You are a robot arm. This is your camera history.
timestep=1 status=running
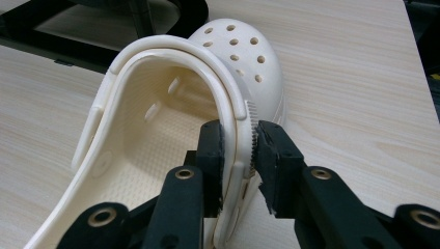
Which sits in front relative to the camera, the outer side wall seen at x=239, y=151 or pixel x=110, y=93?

The outer side wall seen at x=239, y=151.

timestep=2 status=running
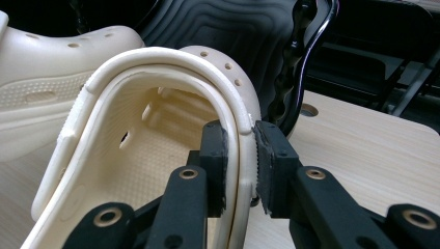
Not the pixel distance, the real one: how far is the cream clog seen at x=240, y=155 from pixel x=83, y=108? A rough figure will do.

8 cm.

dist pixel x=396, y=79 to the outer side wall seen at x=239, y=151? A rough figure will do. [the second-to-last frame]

26 cm.

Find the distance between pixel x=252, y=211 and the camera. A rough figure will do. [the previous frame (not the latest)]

16 cm.

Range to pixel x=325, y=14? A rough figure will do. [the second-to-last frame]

34 cm.

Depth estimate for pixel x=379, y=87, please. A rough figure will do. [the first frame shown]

24 cm.

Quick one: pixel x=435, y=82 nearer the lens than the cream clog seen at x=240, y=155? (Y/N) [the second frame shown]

N.

